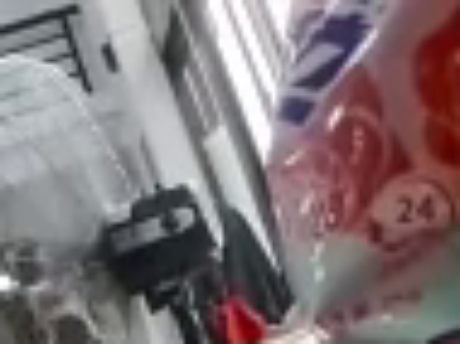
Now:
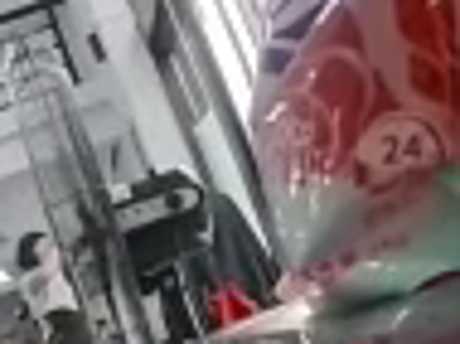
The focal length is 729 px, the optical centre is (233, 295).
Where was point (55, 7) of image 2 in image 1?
[69, 17]
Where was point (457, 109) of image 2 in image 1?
out of view
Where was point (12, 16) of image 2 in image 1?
[25, 25]
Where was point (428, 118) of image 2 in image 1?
[442, 182]
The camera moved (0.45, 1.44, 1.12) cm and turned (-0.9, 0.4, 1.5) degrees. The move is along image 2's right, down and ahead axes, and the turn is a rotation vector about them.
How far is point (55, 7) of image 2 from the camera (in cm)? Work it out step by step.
Match in image 1: (69, 17)
Lens distortion: too large to triangulate
Estimated depth ≈ 557.4 cm
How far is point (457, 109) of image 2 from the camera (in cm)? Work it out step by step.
Match in image 1: out of view, so can't triangulate
Estimated depth ≈ 24.8 cm
